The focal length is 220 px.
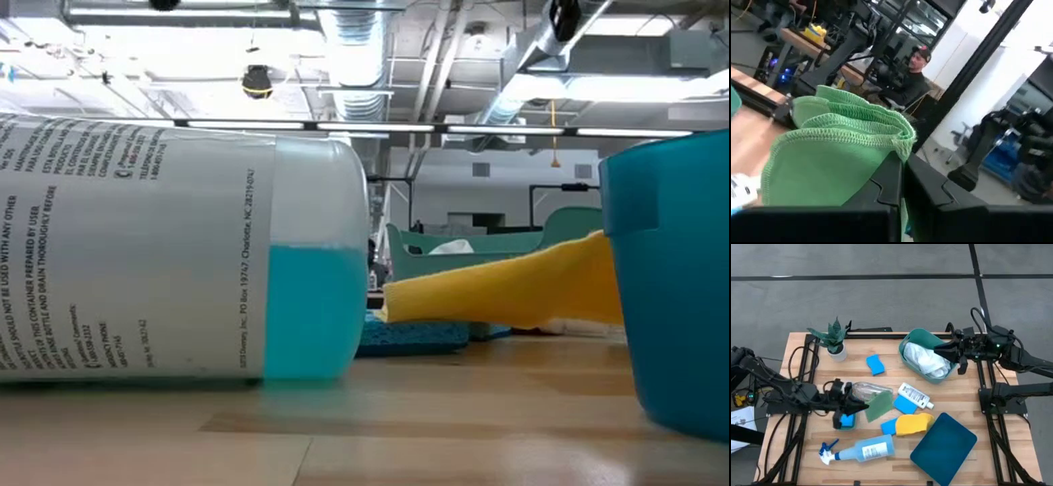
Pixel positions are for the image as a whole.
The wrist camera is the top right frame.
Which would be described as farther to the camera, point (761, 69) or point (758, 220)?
point (761, 69)

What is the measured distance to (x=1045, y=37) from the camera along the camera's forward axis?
3.27m

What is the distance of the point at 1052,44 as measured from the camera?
10.583ft

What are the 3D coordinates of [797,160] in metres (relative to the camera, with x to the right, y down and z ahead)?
(-0.051, 0.021, 0.115)

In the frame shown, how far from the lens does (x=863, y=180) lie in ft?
0.37

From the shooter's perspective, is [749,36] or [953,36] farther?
[953,36]

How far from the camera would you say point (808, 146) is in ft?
0.37

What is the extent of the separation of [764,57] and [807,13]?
185.6 centimetres

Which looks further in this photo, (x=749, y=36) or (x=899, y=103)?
(x=749, y=36)

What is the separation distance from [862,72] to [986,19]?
3188 millimetres

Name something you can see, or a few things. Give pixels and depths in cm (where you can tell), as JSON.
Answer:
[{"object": "cap", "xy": [924, 52]}, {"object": "cloth", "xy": [835, 158], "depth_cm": 11.1}]

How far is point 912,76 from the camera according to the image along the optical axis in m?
2.07

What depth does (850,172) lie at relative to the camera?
0.367 feet

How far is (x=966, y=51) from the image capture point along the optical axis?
167.14 inches

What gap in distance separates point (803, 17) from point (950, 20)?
2.67 metres

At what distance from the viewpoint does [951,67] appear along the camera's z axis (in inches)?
170.74

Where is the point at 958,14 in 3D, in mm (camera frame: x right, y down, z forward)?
(1236, -1996, 4124)

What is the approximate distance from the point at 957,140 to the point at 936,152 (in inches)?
18.40
